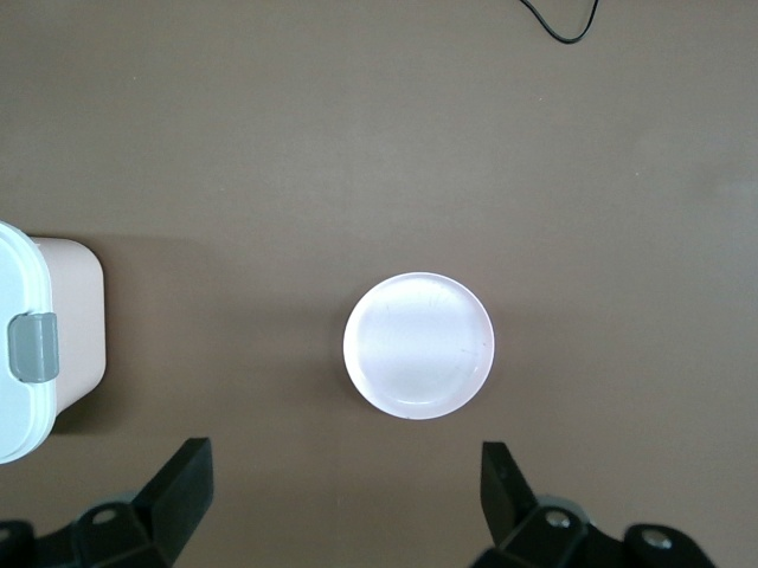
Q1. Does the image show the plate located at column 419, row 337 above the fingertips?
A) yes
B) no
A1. A

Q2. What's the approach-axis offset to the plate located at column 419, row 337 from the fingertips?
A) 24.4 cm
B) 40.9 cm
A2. B

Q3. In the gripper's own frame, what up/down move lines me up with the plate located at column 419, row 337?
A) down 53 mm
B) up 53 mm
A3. A

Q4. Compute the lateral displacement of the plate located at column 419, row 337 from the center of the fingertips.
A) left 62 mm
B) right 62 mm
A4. B

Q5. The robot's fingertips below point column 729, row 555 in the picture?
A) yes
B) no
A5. B

